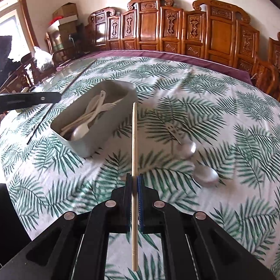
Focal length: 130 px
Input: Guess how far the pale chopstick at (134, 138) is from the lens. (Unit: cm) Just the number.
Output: 14.3
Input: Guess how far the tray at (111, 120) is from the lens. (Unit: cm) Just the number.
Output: 26.4
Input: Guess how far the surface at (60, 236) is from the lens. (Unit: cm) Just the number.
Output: 4.6
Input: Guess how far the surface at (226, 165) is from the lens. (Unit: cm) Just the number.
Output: 20.5
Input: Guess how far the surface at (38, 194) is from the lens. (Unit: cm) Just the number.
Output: 19.7
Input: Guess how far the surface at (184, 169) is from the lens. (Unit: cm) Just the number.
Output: 21.3
